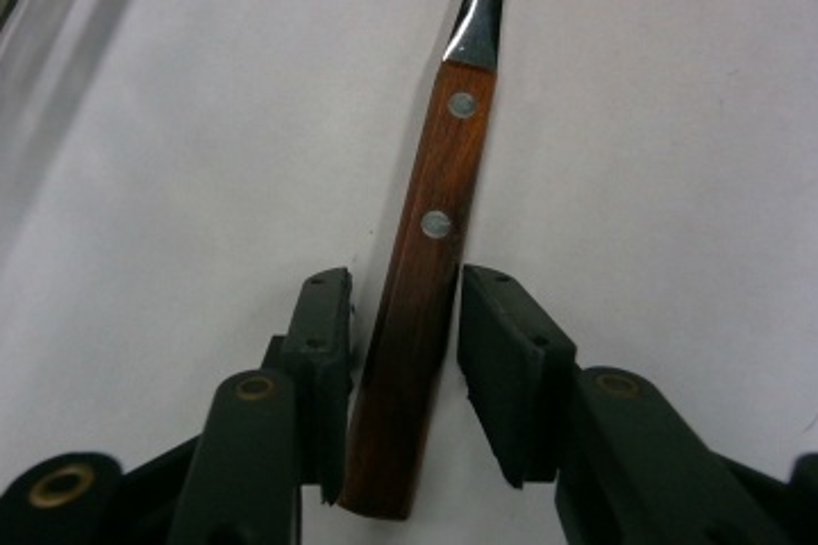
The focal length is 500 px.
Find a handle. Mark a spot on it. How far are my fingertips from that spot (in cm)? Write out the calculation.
Where the fingertips would meet: pixel (407, 306), depth ≈ 11.4 cm
Handle: pixel (423, 298), depth ≈ 9.6 cm
Ahead = object depth − fingertip depth = 9.6 − 11.4 = -1.8 cm
Right of the fingertips ≈ 0.2 cm
Down from the fingertips ≈ -0.3 cm
Straight-line distance = √(ahead² + right² + down²) = √((-1.8)² + 0.2² + (-0.3)²) = 1.8 cm
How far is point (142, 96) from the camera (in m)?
0.119
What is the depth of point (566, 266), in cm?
11.2
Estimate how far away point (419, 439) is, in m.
0.102
